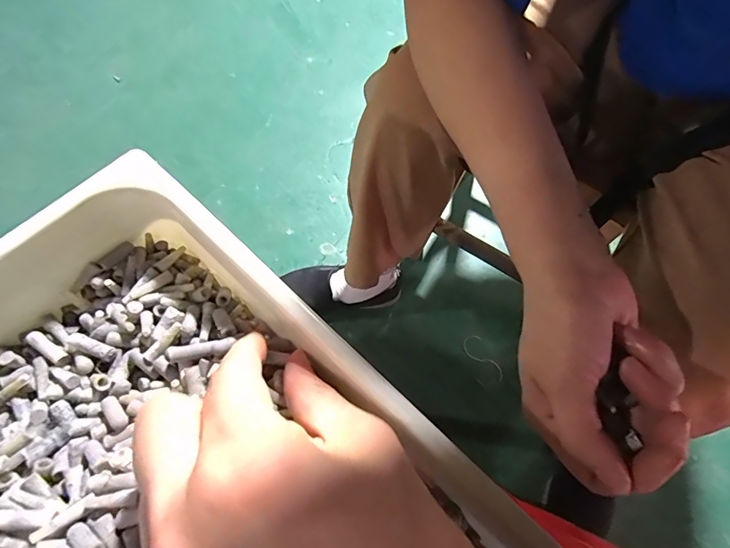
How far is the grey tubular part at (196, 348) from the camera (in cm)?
18.4
